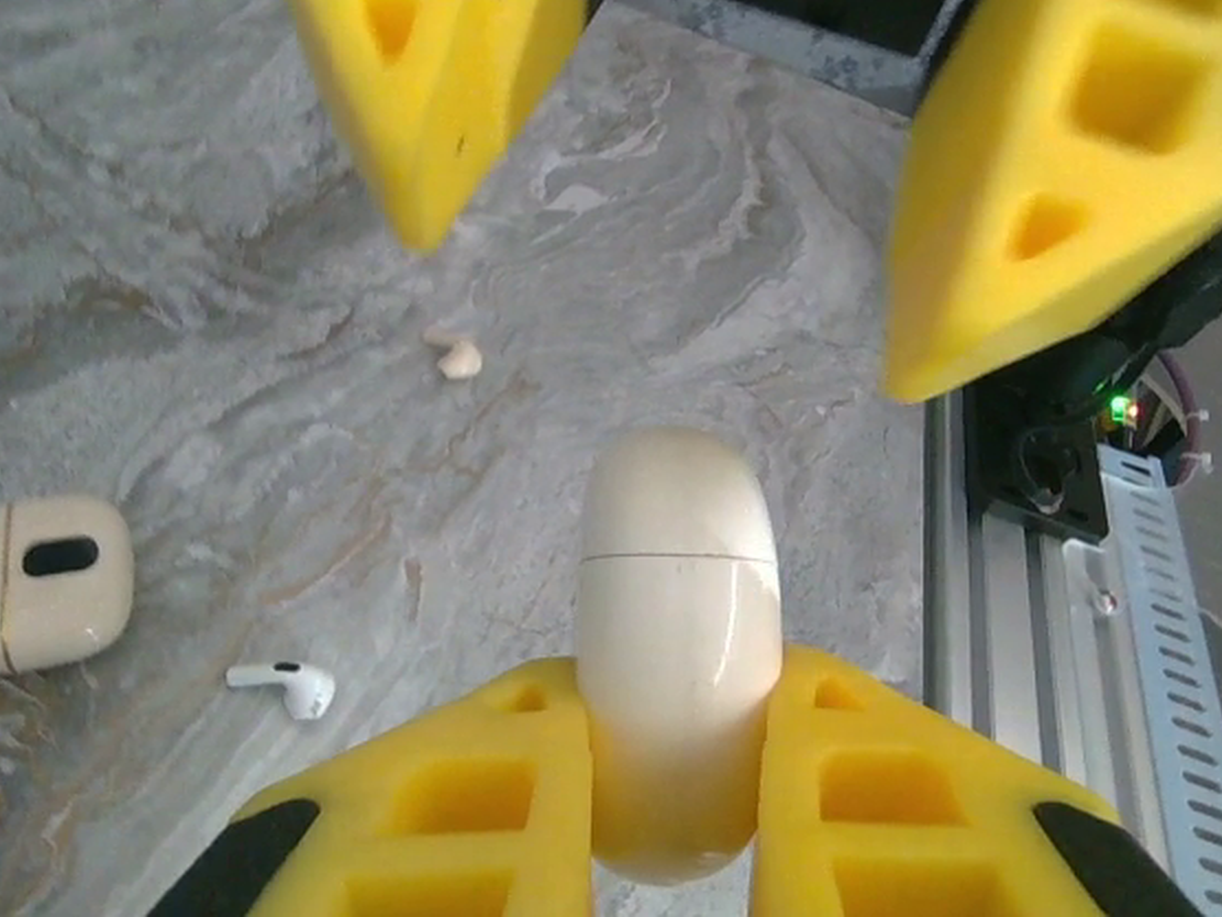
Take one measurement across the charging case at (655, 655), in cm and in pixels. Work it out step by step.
Actual size ≈ 1.9 cm
Opposite edges: (574, 655), (781, 655)
Size in pixels = 781 − 574 = 207 px
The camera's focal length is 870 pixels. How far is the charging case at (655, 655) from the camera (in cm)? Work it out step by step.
Depth = focal length × actual size / size in pixels = 870 × 1.9 / 207 = 8.0 cm
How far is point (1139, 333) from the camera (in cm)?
39.2
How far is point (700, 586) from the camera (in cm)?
7.8
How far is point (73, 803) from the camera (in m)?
0.236
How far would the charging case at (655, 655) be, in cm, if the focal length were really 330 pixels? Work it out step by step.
Depth = focal length × actual size / size in pixels = 330 × 1.9 / 207 = 3.0 cm
